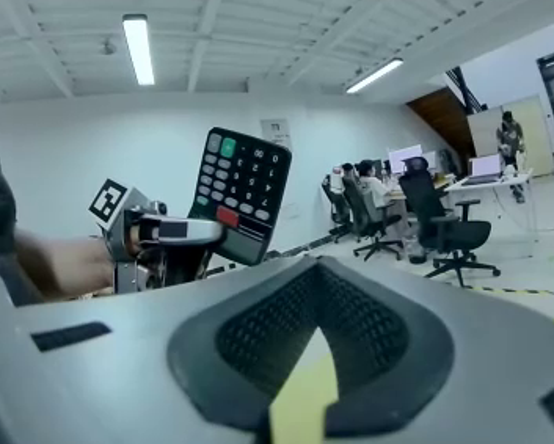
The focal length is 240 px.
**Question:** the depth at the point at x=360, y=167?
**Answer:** 2.7 metres

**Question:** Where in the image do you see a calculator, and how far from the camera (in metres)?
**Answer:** x=240, y=190, 0.3 metres

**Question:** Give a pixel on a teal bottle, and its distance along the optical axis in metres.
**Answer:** I can't answer that: there isn't a teal bottle in the photo.

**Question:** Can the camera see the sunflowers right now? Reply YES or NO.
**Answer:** NO

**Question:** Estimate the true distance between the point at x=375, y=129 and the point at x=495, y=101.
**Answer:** 3.9 metres

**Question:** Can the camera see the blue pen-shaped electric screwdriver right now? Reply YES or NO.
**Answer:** NO

